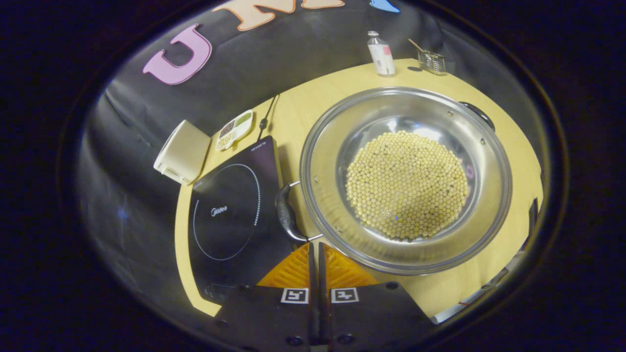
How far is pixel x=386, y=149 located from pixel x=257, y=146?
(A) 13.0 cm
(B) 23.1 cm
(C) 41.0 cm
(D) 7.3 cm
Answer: (B)
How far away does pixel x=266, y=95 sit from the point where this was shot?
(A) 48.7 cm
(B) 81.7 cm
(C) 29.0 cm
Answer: (A)
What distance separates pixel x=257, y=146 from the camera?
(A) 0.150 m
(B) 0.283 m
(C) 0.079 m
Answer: (B)
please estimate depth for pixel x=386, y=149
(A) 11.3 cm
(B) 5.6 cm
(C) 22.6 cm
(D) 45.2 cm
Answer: (C)
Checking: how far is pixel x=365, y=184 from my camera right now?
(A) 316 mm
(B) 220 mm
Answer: (B)
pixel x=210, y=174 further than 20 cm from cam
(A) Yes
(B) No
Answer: (A)
